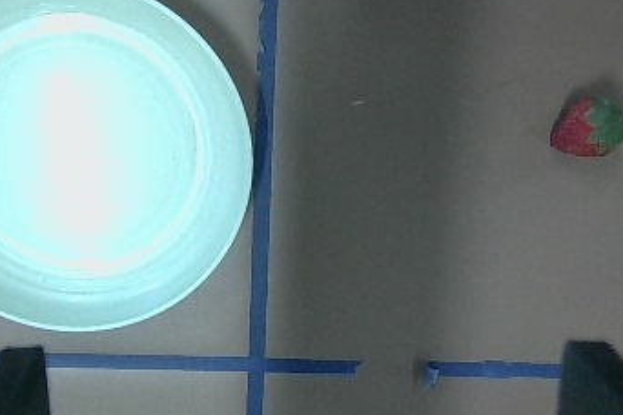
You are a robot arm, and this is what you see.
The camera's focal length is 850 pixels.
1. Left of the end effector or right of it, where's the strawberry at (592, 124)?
Right.
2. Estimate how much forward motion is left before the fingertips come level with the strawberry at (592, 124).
29 cm.
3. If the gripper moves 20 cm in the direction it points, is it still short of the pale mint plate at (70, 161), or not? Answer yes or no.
Yes.
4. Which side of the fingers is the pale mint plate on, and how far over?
11 cm left.
